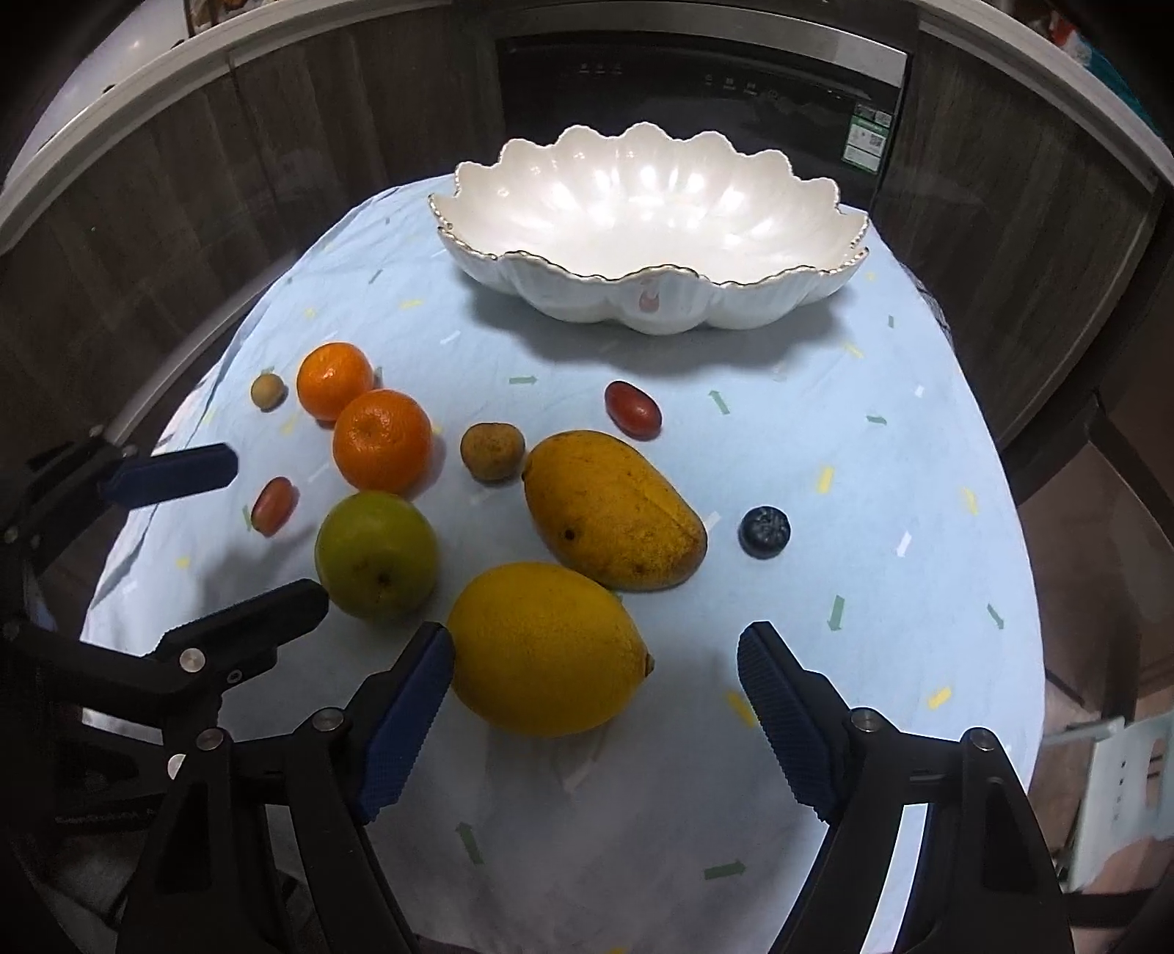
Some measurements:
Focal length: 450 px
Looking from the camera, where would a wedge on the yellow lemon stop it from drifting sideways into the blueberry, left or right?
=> Right
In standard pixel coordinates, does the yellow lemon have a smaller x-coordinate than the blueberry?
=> Yes
